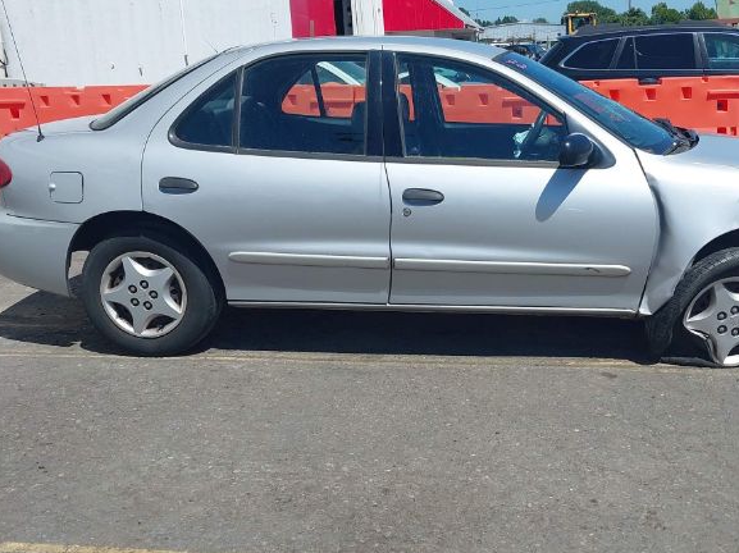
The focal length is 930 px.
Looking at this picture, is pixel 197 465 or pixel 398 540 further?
pixel 197 465

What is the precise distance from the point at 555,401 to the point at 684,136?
1841 millimetres

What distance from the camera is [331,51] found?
492 centimetres

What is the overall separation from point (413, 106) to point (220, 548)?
96.6 inches

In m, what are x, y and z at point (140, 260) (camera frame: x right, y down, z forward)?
(-1.21, -0.09, 4.99)

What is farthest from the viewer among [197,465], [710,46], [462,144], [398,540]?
[710,46]

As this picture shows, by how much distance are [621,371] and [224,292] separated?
84.3 inches

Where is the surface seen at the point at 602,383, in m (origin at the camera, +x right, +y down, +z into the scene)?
(1.18, 0.54, 4.61)

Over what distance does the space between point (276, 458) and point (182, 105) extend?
2.02m

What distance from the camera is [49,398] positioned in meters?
4.70

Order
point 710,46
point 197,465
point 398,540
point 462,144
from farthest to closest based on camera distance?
point 710,46 → point 462,144 → point 197,465 → point 398,540

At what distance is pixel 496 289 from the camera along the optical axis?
15.4 ft

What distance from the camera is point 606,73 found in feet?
35.7

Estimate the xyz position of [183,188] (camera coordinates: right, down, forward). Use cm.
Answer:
(-95, -45, 483)

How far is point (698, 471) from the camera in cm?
369

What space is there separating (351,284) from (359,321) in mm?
922

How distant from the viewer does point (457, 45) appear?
4940 mm

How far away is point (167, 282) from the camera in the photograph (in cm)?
499

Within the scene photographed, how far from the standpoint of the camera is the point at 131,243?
4944 millimetres

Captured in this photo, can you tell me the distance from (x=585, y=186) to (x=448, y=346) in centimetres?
128

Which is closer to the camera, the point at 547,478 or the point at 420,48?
the point at 547,478

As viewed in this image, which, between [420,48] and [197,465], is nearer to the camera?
[197,465]

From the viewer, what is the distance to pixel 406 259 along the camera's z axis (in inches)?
184
